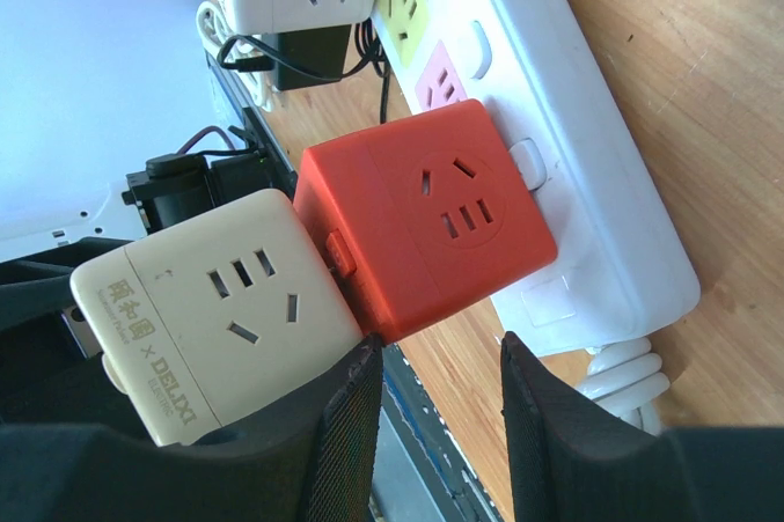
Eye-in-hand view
Raising the minimum range of a depth filter until one of the plug at (417, 211) or the small black adapter at (315, 46) is dropped, which goes first? Answer: the plug
In a depth map from this camera where larger values mean farther, would the plug at (417, 211) have a smaller value than the small black adapter at (315, 46)? Answer: yes
